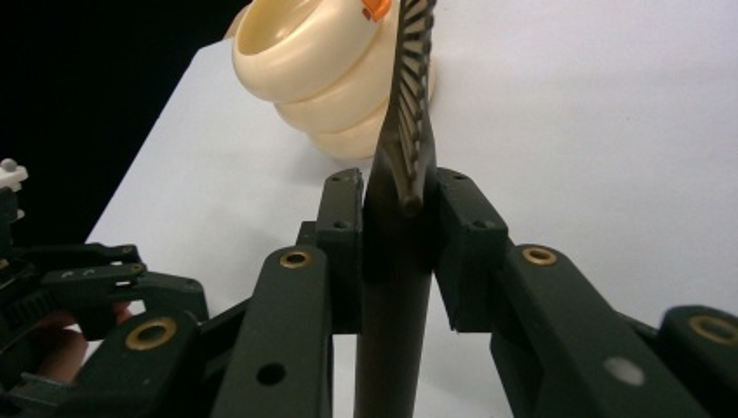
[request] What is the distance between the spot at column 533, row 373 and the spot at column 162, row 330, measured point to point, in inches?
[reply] 2.5 in
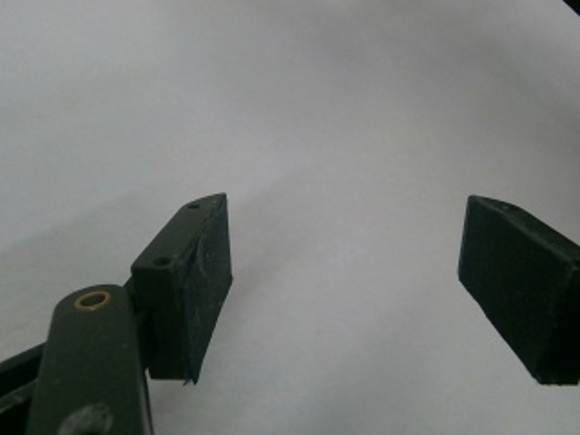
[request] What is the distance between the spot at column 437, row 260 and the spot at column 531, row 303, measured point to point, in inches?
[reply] 4.6 in
